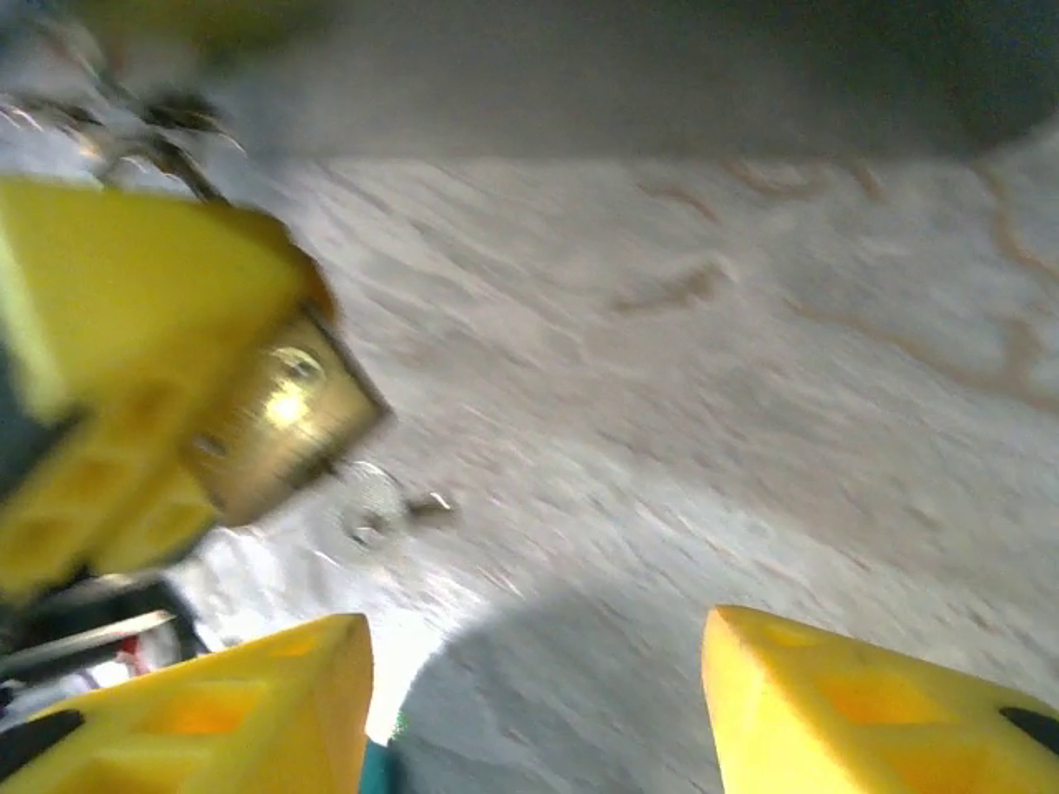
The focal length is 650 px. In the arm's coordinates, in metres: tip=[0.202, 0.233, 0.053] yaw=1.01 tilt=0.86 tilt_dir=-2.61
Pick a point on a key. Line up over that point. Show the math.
Key: pixel (378, 505)
Going straight down, the gripper lands at: (686, 573)
Error right in the image ≈ -0.106 m
Error up in the image ≈ -0.004 m
Image right, in the arm's axes = (cos(yaw), sin(yaw)) = (cos(1.01), sin(1.01)) = (0.532, 0.847)
Image up, in the arm's axes = (-sin(yaw), cos(yaw)) = (-0.847, 0.532)
Move = error right × image right + error up × image up = -0.106 × (0.532, 0.847) + (-0.004) × (-0.847, 0.532) = (-0.053, -0.092) m
Goal = tip + move = (0.202, 0.233) + (-0.053, -0.092) = (0.149, 0.141) m
Length of the move = √((-0.053)² + (-0.092)²) = 0.106 m
Already lined up (within 0.02 m)? 0.106 ≥ 0.02, so no
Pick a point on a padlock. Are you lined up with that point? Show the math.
Padlock: pixel (285, 414)
Going straight down, the gripper lands at: (686, 573)
Error right in the image ≈ -0.028 m
Error up in the image ≈ 0.034 m
Image right, in the arm's axes = (cos(yaw), sin(yaw)) = (cos(1.01), sin(1.01)) = (0.532, 0.847)
Image up, in the arm's axes = (-sin(yaw), cos(yaw)) = (-0.847, 0.532)
Move = error right × image right + error up × image up = -0.028 × (0.532, 0.847) + 0.034 × (-0.847, 0.532) = (-0.044, -0.006) m
Goal = tip + move = (0.202, 0.233) + (-0.044, -0.006) = (0.158, 0.227) m
Length of the move = √((-0.044)² + (-0.006)²) = 0.044 m
Lined up (within 0.02 m)? 0.044 ≥ 0.02, so no
